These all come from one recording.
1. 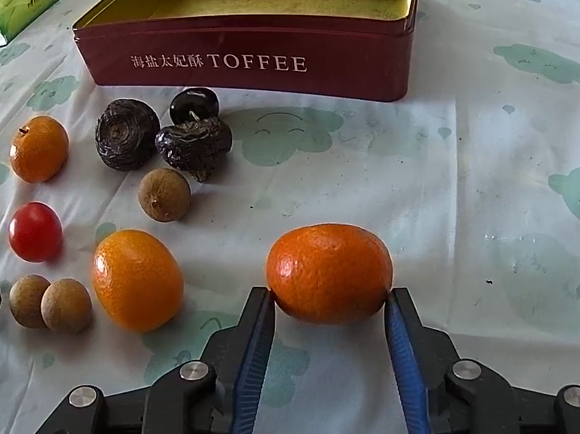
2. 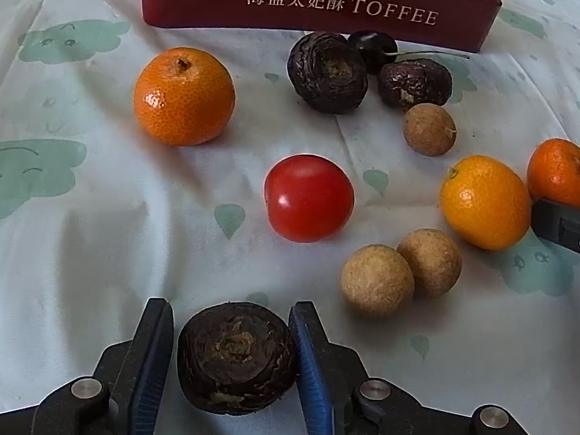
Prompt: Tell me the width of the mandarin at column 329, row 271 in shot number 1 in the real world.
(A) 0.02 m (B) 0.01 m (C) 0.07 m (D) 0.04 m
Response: D

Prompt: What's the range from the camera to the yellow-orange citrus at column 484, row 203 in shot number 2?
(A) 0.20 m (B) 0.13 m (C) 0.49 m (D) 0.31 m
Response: B

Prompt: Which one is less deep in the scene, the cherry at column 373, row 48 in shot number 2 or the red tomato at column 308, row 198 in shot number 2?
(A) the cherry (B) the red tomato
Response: B

